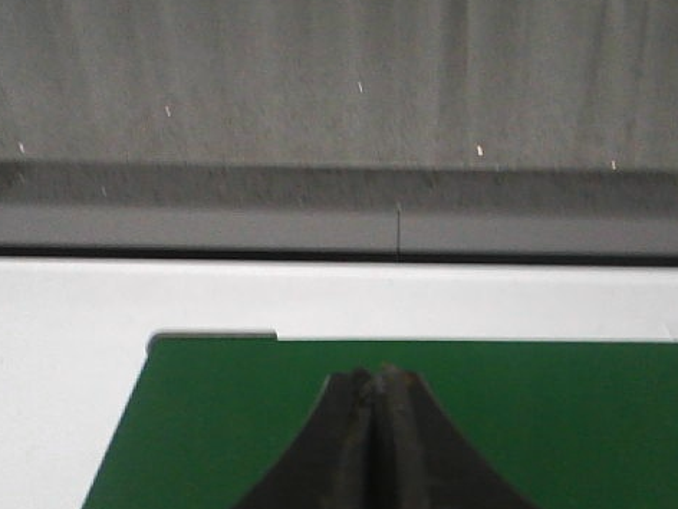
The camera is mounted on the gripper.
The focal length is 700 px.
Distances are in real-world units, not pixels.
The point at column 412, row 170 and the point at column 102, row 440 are 309 mm apart.
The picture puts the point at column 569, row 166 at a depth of 572 mm.
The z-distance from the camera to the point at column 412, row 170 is 582 mm.
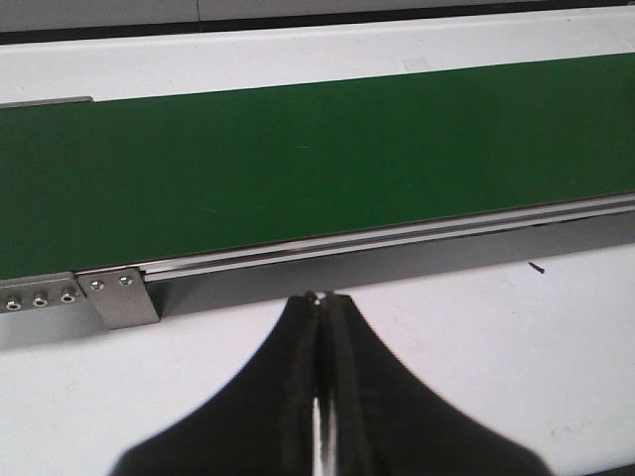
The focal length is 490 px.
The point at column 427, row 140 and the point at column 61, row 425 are 302 mm apart.
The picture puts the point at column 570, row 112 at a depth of 384 mm.
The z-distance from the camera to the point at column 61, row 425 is 292 mm.
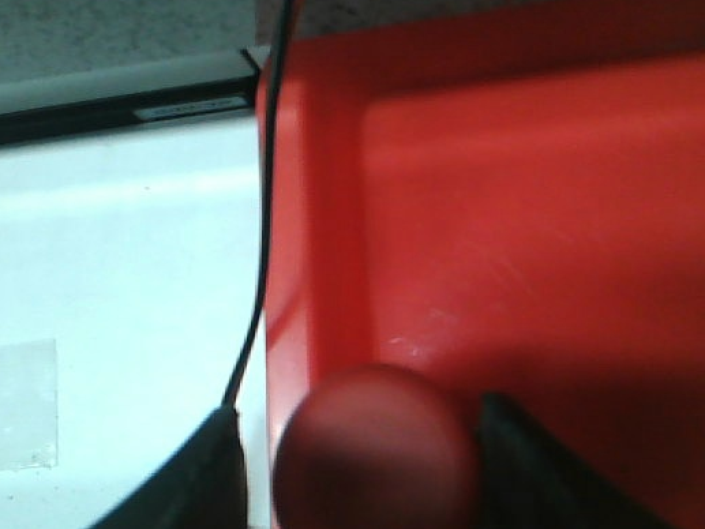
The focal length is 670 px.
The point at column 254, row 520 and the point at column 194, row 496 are 126 mm apart.
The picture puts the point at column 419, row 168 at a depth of 207 mm.
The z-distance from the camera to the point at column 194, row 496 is 83 mm.
